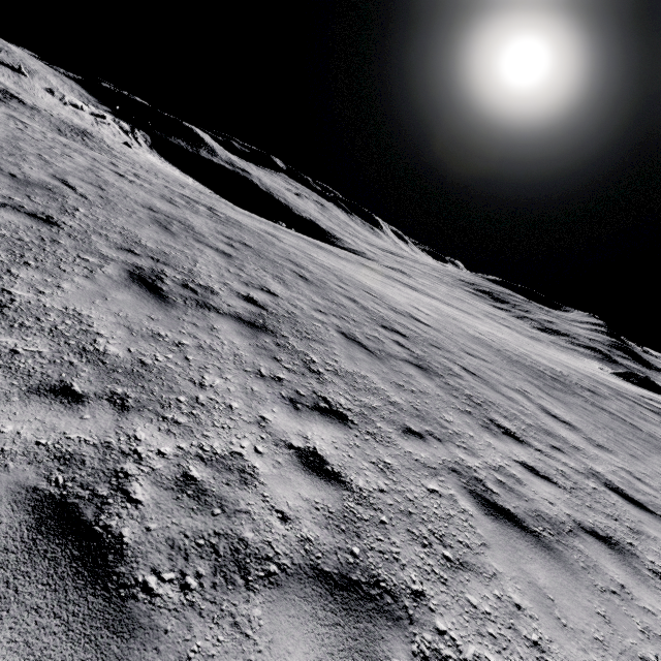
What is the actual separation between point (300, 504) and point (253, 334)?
10.2 feet

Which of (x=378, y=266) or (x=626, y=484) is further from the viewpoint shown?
(x=378, y=266)

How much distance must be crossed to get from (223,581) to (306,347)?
13.1ft

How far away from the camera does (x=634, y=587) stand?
3.69 m

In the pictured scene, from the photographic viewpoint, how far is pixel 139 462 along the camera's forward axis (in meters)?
2.49

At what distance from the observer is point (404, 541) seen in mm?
2887

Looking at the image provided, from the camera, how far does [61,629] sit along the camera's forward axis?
154 cm

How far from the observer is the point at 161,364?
144 inches

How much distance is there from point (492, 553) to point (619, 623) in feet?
4.14

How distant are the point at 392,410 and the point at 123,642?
4.08 metres

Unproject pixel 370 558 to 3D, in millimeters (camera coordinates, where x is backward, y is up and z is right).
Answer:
(-2594, -1787, 312)

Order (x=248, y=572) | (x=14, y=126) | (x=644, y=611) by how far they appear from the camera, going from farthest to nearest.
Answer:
(x=14, y=126), (x=644, y=611), (x=248, y=572)

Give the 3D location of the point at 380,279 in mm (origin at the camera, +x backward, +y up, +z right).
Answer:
(-48062, 7435, 7284)

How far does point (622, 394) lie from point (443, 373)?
19.9 meters

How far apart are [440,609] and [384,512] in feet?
2.64

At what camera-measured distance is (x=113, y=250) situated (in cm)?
577

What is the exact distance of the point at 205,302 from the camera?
561cm

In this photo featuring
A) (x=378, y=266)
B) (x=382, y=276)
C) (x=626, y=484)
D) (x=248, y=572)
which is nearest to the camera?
(x=248, y=572)

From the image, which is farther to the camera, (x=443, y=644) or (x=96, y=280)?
(x=96, y=280)

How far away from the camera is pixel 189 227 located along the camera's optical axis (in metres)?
9.59

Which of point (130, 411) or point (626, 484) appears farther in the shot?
point (626, 484)

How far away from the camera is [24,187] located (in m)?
6.50

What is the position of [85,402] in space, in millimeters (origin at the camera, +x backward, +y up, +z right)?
(-2779, -604, -2063)
